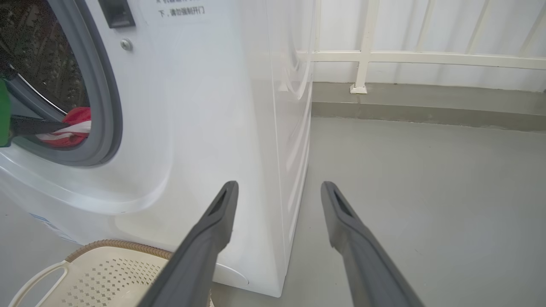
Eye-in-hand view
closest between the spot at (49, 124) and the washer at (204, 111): the washer at (204, 111)
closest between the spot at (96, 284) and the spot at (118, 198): the spot at (118, 198)
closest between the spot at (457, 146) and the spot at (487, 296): the spot at (487, 296)
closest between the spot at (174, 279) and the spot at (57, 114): the spot at (174, 279)
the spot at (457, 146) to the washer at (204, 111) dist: 992 millimetres
